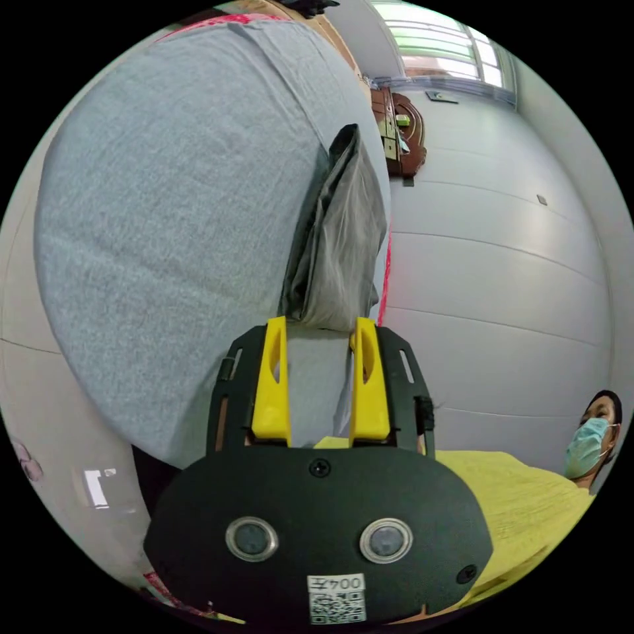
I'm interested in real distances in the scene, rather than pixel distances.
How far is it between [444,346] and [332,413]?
892 mm

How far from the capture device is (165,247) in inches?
3.07

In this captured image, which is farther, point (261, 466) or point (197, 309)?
point (197, 309)

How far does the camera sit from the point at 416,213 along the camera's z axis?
1092 mm

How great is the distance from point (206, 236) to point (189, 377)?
0.095 metres

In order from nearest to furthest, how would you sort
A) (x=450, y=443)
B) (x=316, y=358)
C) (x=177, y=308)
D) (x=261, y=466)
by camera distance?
1. (x=261, y=466)
2. (x=177, y=308)
3. (x=316, y=358)
4. (x=450, y=443)

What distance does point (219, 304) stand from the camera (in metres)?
0.121

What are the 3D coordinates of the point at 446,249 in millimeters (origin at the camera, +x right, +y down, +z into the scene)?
(812, -476, 990)

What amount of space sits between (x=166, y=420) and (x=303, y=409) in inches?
8.15

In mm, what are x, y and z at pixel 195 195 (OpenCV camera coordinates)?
(-80, -81, 85)

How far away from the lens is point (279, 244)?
6.66 inches

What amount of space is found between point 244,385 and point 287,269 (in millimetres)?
140

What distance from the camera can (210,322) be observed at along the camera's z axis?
116 millimetres

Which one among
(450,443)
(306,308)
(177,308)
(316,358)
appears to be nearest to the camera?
(177,308)

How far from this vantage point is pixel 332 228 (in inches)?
7.72

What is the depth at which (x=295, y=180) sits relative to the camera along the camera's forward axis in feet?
0.558

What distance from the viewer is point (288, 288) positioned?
19.4 cm

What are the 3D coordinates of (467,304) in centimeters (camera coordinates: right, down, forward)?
(88.0, -11.2, 91.0)

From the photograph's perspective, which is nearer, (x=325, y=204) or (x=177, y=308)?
(x=177, y=308)

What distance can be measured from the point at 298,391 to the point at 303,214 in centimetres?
22.8

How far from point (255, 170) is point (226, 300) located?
0.374 ft

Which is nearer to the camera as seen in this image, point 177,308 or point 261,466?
point 261,466

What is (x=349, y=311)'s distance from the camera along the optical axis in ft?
0.965
